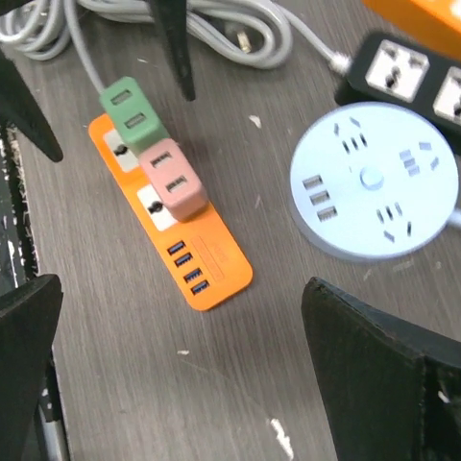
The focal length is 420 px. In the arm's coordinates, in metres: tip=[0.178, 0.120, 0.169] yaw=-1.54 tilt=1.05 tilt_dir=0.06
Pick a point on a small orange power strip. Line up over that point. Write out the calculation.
Small orange power strip: pixel (204, 258)
Going straight down, the gripper lands at: (188, 297)
Offset right in the picture ≈ 0.010 m
Offset up in the picture ≈ 0.026 m
Picture right, in the arm's axes = (cos(yaw), sin(yaw)) = (cos(-1.54), sin(-1.54)) = (0.031, -1.000)
Picture up, in the arm's axes = (-sin(yaw), cos(yaw)) = (1.000, 0.031)
Move = offset right × picture right + offset up × picture up = 0.010 × (0.031, -1.000) + 0.026 × (1.000, 0.031) = (0.026, -0.009) m
New position = tip + move = (0.178, 0.120) + (0.026, -0.009) = (0.204, 0.111) m
Length of the move = √(0.026² + (-0.009)²) = 0.028 m
Already lined up (within 0.02 m)? 0.028 ≥ 0.02, so no
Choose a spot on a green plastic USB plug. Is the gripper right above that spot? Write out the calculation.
Green plastic USB plug: pixel (138, 125)
Going straight down, the gripper lands at: (188, 297)
Offset right in the picture ≈ -0.029 m
Offset up in the picture ≈ 0.101 m
Picture right, in the arm's axes = (cos(yaw), sin(yaw)) = (cos(-1.54), sin(-1.54)) = (0.031, -1.000)
Picture up, in the arm's axes = (-sin(yaw), cos(yaw)) = (1.000, 0.031)
Move = offset right × picture right + offset up × picture up = -0.029 × (0.031, -1.000) + 0.101 × (1.000, 0.031) = (0.100, 0.032) m
New position = tip + move = (0.178, 0.120) + (0.100, 0.032) = (0.278, 0.152) m
Length of the move = √(0.100² + 0.032²) = 0.105 m
Lined up (within 0.02 m)? 0.105 ≥ 0.02, so no
